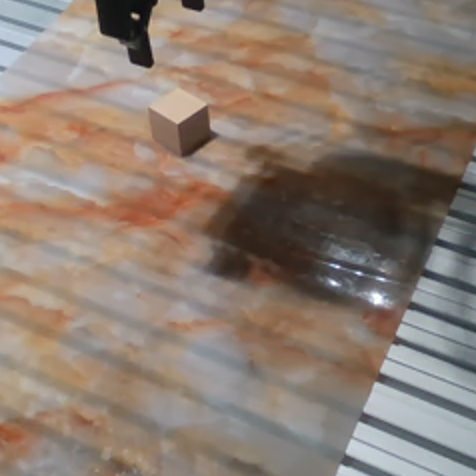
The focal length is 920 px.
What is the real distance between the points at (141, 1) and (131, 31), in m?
0.03
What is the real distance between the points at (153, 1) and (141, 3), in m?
0.01
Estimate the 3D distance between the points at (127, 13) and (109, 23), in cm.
2.5
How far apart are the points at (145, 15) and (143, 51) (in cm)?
3.5
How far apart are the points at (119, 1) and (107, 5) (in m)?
0.01
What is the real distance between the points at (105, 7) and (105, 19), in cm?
1.3
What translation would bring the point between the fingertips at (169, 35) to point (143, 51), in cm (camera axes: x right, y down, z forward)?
-1.7, 2.3, -4.4
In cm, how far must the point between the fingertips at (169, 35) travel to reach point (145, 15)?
6.9
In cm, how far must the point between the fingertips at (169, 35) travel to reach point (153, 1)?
7.4
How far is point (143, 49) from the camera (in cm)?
78.6
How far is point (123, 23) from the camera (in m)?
0.74
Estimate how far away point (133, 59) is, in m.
0.79
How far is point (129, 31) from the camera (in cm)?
74.8
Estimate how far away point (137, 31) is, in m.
0.76
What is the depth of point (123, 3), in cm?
72.9
